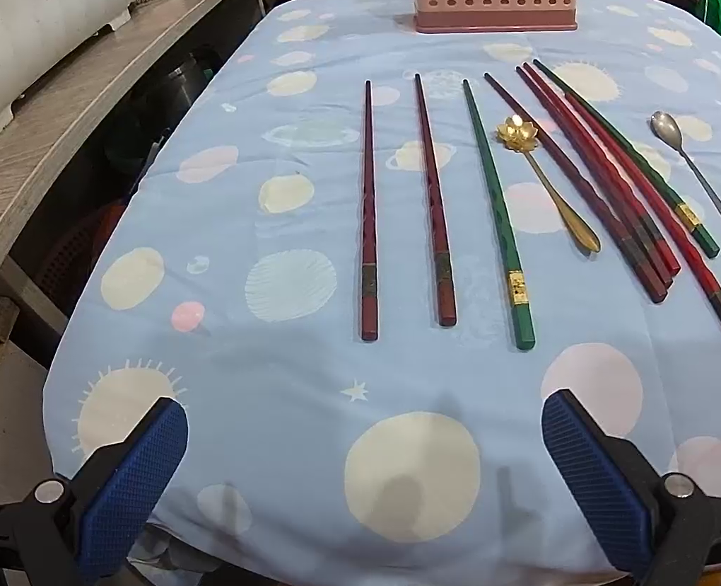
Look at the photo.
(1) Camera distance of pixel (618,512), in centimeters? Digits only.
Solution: 6.8
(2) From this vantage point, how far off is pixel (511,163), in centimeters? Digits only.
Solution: 25.3
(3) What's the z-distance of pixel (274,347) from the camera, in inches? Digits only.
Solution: 7.9
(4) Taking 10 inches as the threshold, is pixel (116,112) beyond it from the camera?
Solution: Yes.
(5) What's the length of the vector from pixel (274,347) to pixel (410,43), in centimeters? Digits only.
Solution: 33.8
